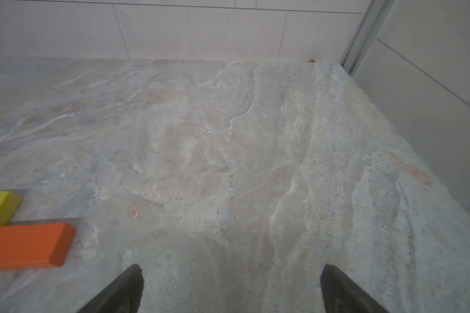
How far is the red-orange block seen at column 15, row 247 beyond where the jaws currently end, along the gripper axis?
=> 37 mm
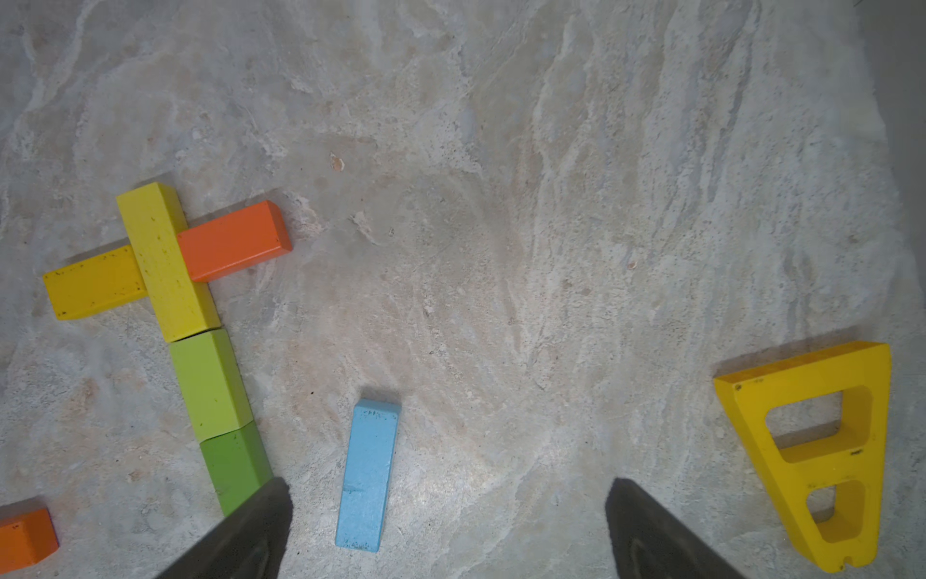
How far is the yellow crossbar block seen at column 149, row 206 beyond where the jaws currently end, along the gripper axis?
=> 144 mm
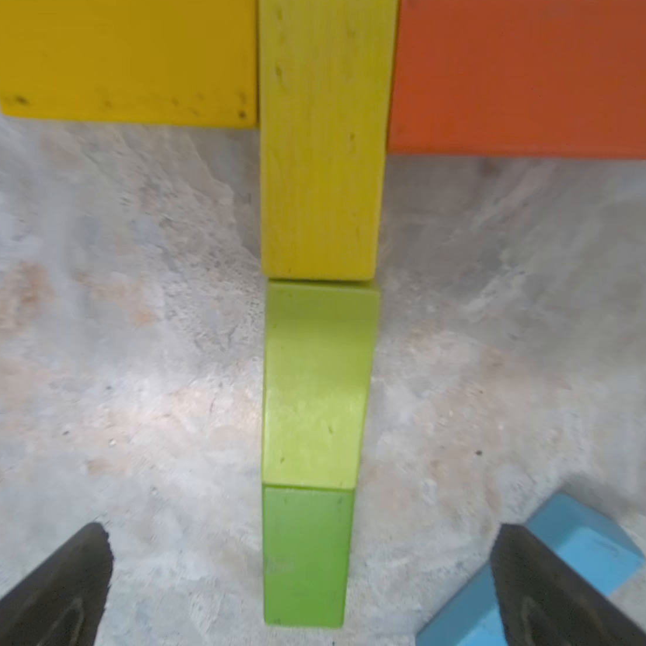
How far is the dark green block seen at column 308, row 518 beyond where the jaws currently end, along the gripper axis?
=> 25 mm
